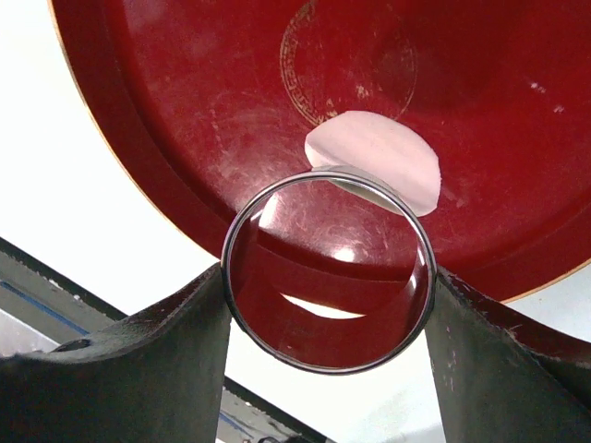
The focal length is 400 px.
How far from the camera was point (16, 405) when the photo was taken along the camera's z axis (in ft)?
0.159

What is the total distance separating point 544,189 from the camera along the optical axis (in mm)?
192

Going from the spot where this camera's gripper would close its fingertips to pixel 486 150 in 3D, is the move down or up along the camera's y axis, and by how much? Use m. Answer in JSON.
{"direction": "up", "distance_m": 0.054}

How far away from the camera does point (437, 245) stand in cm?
23.5

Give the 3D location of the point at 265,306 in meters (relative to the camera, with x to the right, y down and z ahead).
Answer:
(-0.011, 0.033, 0.155)

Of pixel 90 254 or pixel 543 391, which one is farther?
pixel 90 254

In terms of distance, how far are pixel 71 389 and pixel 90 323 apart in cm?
45.8

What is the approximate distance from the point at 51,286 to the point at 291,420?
0.294 m

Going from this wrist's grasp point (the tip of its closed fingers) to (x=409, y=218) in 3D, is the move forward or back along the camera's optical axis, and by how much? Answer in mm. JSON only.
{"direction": "back", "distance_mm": 19}

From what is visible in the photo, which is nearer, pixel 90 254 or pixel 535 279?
pixel 535 279

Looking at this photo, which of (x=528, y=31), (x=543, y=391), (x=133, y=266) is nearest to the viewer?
(x=543, y=391)

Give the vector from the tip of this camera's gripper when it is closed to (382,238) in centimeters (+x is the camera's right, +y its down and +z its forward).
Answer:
(4.3, -0.7, 10.2)

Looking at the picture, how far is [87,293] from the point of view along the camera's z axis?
1.407 feet

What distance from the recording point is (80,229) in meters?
0.364

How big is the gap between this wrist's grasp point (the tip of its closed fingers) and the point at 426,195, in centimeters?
5.1

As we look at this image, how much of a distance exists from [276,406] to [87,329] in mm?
231

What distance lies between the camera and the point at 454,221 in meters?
0.222

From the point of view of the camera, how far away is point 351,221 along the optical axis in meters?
0.254

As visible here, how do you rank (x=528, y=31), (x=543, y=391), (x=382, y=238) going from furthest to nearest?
1. (x=382, y=238)
2. (x=528, y=31)
3. (x=543, y=391)

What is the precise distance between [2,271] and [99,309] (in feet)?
0.382

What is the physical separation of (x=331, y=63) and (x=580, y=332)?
0.742 ft

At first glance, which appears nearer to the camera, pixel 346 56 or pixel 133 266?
pixel 346 56

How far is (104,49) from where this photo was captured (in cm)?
23.4

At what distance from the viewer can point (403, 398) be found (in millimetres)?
344

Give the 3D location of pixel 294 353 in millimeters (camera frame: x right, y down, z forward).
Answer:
(0, 47, 141)

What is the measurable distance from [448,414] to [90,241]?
1.143ft

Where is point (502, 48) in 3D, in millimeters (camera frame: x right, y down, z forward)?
(91, -76, 165)
